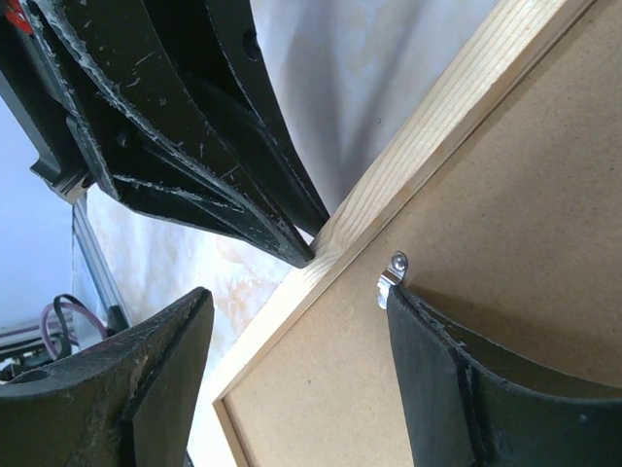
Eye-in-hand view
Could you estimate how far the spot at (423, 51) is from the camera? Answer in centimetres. approximately 14.1 cm
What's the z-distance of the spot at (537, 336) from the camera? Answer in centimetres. approximately 11.5 cm
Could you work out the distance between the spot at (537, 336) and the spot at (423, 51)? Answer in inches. approximately 3.8 in
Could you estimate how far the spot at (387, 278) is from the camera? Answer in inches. approximately 6.0 in
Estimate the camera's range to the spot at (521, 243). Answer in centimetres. approximately 11.5 cm
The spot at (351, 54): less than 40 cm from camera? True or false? true
